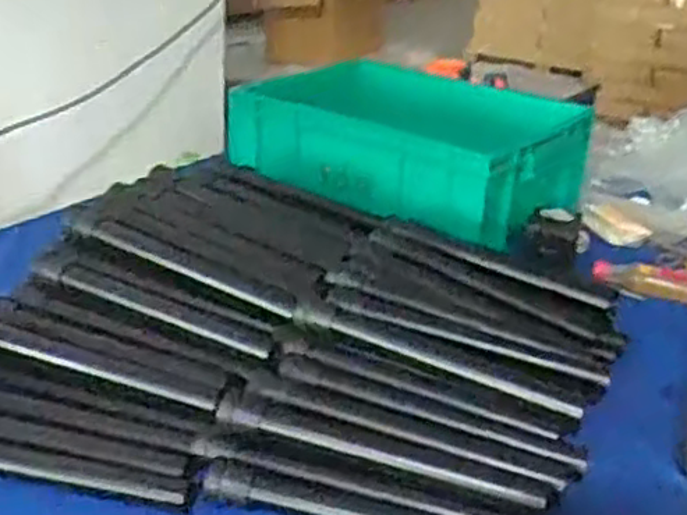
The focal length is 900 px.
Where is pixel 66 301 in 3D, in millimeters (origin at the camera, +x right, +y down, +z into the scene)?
(-248, 39, 801)

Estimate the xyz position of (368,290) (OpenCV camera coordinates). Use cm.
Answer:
(2.3, 3.0, 84.1)

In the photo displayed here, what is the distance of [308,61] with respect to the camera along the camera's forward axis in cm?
205.8

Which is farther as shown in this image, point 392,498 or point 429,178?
point 429,178

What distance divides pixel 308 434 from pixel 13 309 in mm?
300

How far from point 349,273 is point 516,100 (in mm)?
500

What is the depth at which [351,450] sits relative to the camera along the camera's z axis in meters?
0.679

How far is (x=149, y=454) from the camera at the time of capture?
68.7 cm

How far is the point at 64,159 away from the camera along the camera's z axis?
58.16 inches

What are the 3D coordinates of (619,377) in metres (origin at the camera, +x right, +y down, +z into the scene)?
(0.256, 0.112, 0.847)

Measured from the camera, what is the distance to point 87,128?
1503 millimetres

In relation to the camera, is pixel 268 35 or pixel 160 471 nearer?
pixel 160 471

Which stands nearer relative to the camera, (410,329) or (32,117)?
(410,329)

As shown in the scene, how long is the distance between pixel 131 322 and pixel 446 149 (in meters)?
0.447

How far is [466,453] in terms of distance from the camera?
68.1 centimetres

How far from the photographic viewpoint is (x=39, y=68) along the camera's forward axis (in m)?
1.415

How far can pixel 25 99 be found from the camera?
1.399 m

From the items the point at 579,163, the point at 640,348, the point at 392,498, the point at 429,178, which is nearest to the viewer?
the point at 392,498

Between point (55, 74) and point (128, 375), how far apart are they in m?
0.849

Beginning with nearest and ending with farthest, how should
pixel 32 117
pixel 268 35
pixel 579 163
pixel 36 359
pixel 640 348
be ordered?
1. pixel 36 359
2. pixel 640 348
3. pixel 579 163
4. pixel 32 117
5. pixel 268 35

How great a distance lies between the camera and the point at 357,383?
737 millimetres

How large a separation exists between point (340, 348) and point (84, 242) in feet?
0.872

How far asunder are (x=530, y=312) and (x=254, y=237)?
28.1cm
